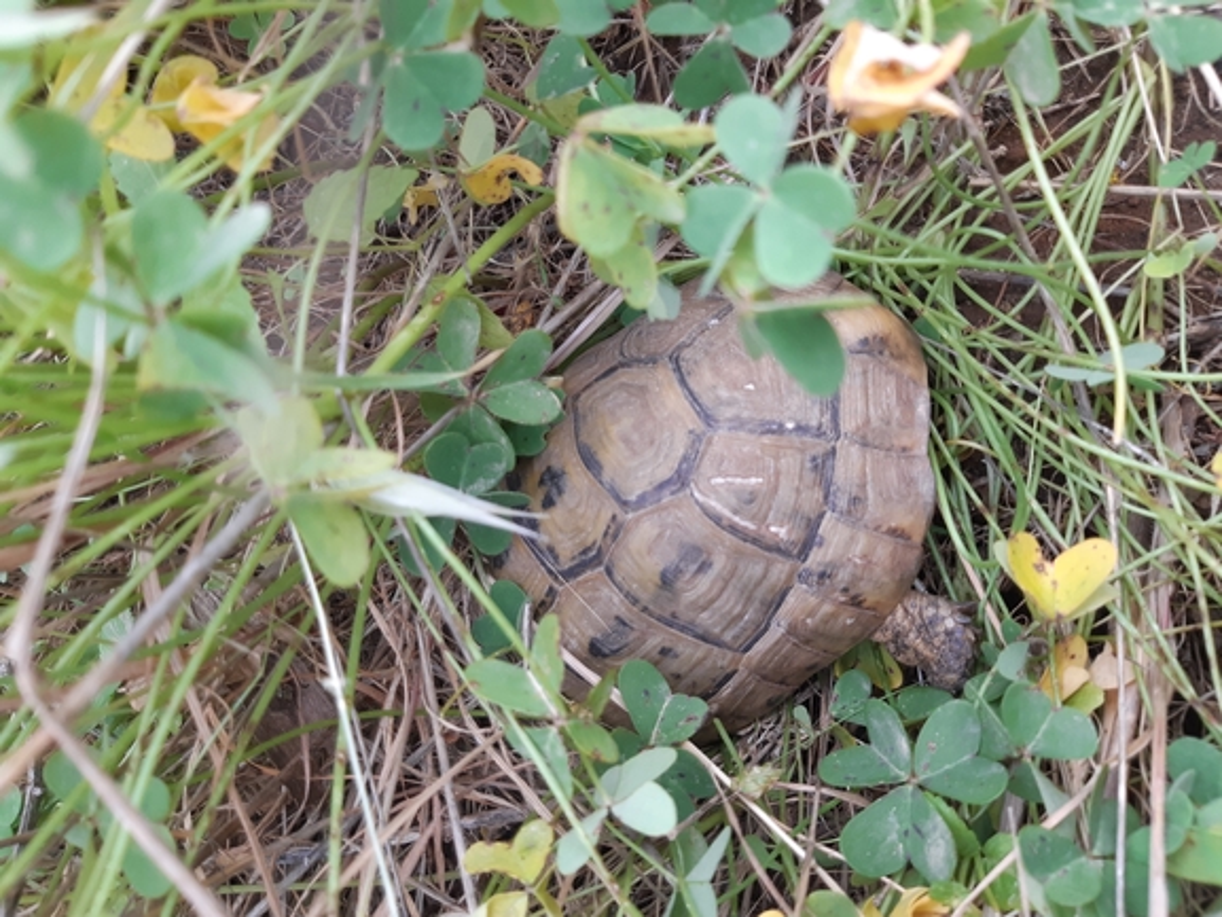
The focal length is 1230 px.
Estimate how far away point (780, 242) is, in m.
0.311
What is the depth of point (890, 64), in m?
0.316
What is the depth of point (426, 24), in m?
0.376
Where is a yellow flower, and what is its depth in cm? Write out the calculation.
Position in the image: (890, 77)
Endpoints: (829, 83), (954, 70)
Size in the image = sqrt((954 - 829)**2 + (83 - 70)**2) = 126 px
Physical size ~ 3.2 cm
Depth = focal length * physical size / size in the image = 1230 * 3.2 / 126 = 31.2 cm
